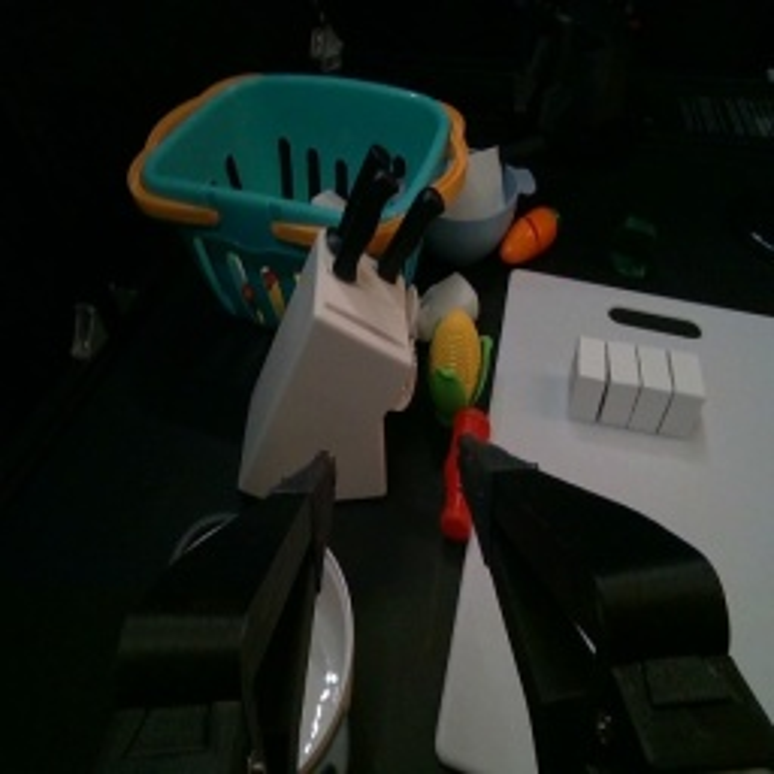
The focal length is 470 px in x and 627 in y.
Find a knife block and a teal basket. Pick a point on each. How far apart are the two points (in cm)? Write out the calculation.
Knife block: at (340, 358), depth ≈ 27.4 cm
Teal basket: at (240, 164), depth ≈ 48.6 cm
Offset in the image plane ≈ 20.2 cm
Depth offset = 48.6 - 27.4 = 21.2 cm
Distance = √(offset in the image plane² + depth offset²) = √(20.2² + 21.2²) = 29.3 cm
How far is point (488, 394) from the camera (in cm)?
39.7
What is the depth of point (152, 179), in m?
0.366
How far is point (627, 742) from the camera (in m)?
0.067
